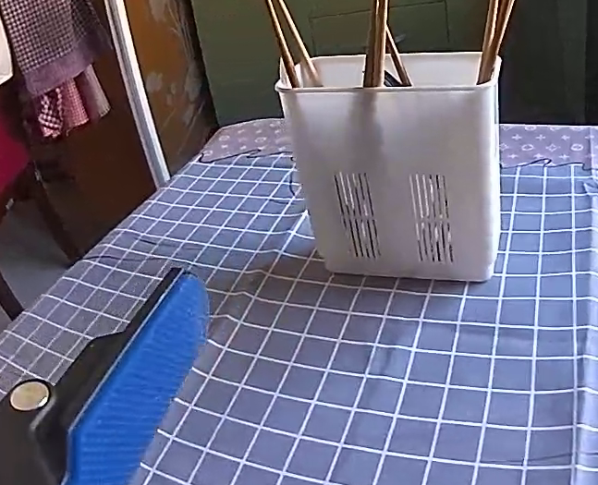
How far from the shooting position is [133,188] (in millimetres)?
1592

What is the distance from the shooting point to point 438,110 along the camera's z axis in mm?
322

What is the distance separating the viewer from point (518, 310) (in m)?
0.366

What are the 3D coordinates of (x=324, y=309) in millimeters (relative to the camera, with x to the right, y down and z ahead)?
(18, 49, 415)

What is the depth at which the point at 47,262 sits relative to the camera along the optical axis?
1.830 metres

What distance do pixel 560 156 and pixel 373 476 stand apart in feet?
1.212

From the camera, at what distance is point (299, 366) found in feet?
1.237

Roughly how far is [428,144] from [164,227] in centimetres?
30.6

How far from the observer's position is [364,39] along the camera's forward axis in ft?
6.012

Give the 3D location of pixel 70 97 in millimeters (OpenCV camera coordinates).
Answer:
(-627, -350, 1412)

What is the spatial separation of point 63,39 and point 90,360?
4.625 ft

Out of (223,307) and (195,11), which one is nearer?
(223,307)

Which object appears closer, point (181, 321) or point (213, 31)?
point (181, 321)

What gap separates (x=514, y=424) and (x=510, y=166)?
0.951 feet

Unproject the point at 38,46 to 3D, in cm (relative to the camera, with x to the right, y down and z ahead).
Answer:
(-67.7, -44.0, 126.8)

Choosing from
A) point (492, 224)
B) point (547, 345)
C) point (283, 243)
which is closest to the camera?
point (547, 345)

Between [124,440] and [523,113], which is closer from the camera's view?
[124,440]

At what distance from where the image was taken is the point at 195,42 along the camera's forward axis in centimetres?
191.4

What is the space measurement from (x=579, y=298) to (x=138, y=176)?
138.0 centimetres

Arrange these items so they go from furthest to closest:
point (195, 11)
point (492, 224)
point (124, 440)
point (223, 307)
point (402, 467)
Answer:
point (195, 11) > point (223, 307) > point (492, 224) > point (402, 467) > point (124, 440)

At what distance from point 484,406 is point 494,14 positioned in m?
0.245

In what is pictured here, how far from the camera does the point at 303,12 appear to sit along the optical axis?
5.868 feet

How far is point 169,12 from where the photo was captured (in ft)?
5.455
